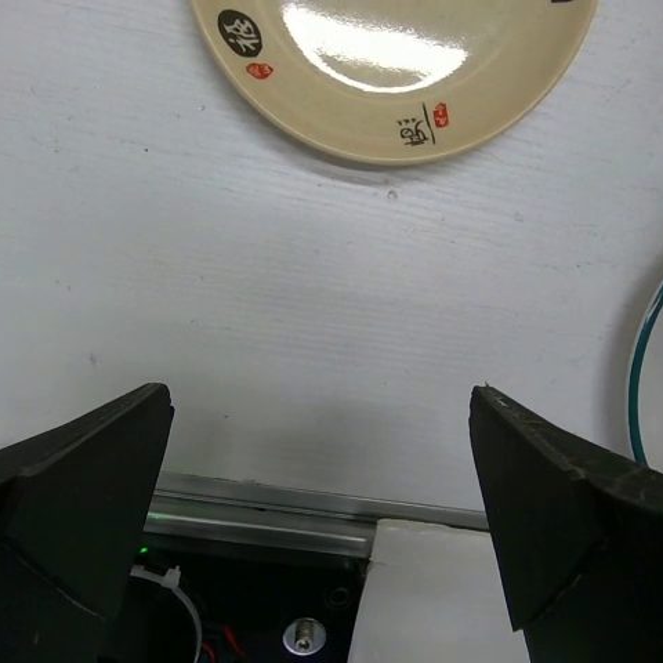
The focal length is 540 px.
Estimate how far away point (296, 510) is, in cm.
24.4
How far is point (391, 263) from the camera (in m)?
0.223
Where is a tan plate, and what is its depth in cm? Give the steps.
Position in the image: (388, 55)
Edge pixels: (232, 82), (555, 82)
Span in the image = 555 - 232 = 323 px
Physical span ≈ 11.8 cm
Distance = focal length × physical span / span in the image = 540 × 11.8 / 323 = 19.7 cm
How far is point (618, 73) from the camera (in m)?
0.215
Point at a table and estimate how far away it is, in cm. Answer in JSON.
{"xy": [250, 276], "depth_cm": 22.1}
